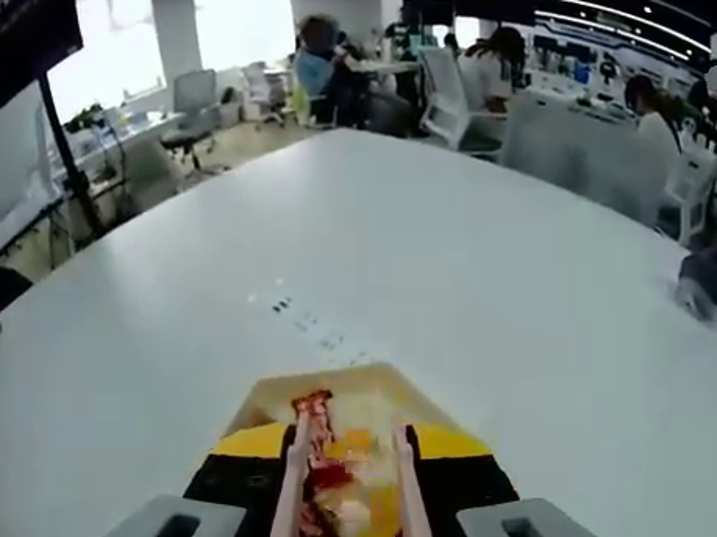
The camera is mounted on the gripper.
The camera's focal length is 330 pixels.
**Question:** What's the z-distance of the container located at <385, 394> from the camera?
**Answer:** 27.0 centimeters.

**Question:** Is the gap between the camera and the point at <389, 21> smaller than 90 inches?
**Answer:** no

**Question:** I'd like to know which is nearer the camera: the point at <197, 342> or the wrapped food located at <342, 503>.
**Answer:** It's the wrapped food located at <342, 503>.

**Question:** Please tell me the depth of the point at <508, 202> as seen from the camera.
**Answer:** Around 56.4 centimeters.

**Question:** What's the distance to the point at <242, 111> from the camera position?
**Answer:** 423.1 centimeters.

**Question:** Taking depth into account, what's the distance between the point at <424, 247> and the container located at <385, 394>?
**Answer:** Around 24.9 centimeters, point to point.

